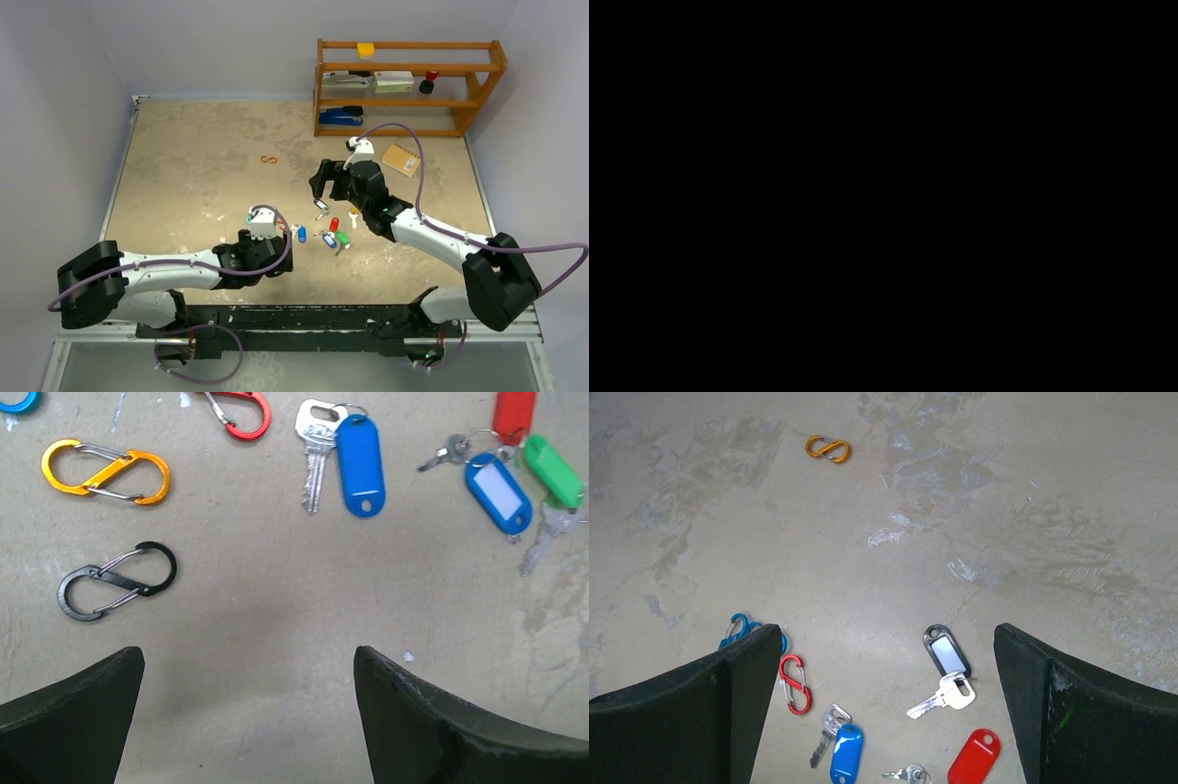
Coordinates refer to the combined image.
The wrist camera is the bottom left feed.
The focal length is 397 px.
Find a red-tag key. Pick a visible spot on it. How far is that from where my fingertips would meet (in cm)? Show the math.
Where the fingertips would meet: at (247, 655), depth ≈ 14.8 cm
Red-tag key: at (516, 398), depth ≈ 20.6 cm
Ahead = object depth − fingertip depth = 20.6 − 14.8 = 5.8 cm
Right of the fingertips ≈ 13.9 cm
Down from the fingertips ≈ -12.5 cm
Distance = √(ahead² + right² + down²) = √(5.8² + 13.9² + (-12.5)²) = 19.6 cm
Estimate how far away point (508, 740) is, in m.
0.062
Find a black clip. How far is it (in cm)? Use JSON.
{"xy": [117, 581], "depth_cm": 16.9}
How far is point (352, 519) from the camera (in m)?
0.193
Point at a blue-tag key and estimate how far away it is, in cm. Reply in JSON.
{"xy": [358, 464], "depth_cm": 18.8}
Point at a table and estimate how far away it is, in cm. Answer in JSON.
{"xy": [274, 596], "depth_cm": 18.7}
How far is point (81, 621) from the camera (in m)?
0.169
